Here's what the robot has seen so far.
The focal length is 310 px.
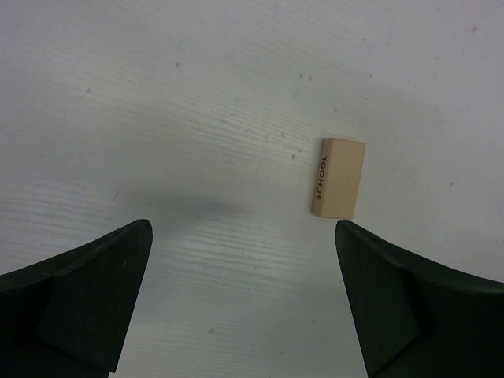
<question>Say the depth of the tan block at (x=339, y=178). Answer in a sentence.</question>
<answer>Seen from the camera, the tan block at (x=339, y=178) lies at a depth of 228 millimetres.</answer>
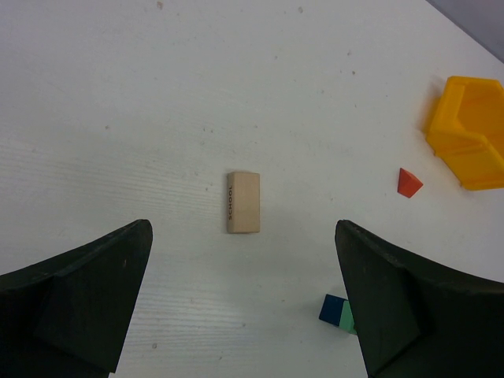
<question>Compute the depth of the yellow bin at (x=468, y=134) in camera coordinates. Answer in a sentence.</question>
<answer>The yellow bin at (x=468, y=134) has a depth from the camera of 438 millimetres.</answer>
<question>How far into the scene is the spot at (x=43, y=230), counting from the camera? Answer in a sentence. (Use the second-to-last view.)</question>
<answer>The depth at the spot at (x=43, y=230) is 185 millimetres.</answer>
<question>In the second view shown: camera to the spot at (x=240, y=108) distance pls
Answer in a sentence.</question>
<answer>The distance from the camera to the spot at (x=240, y=108) is 325 millimetres.</answer>
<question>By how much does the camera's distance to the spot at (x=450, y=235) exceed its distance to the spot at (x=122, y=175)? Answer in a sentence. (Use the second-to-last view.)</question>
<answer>The spot at (x=450, y=235) sits deeper in the scene than the spot at (x=122, y=175), by 92 millimetres.</answer>
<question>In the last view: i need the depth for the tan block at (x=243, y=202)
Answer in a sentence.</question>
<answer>Looking through the camera, the tan block at (x=243, y=202) is about 298 millimetres away.</answer>
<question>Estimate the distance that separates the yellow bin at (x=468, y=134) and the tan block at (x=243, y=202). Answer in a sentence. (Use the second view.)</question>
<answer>distance from the yellow bin at (x=468, y=134) to the tan block at (x=243, y=202) is roughly 361 millimetres</answer>
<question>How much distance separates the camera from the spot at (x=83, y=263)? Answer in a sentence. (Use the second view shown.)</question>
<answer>The spot at (x=83, y=263) is at a depth of 92 millimetres.</answer>
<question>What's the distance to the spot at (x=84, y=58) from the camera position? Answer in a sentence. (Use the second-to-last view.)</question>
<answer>From the lens, the spot at (x=84, y=58) is about 180 millimetres away.</answer>
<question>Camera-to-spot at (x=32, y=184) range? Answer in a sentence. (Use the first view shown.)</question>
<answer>Relative to the camera, the spot at (x=32, y=184) sits at a depth of 180 millimetres.</answer>
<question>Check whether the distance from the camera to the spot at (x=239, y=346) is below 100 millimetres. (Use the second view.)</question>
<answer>No.</answer>
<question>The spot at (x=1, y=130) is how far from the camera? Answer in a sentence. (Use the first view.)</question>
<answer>Relative to the camera, the spot at (x=1, y=130) sits at a depth of 172 millimetres.</answer>
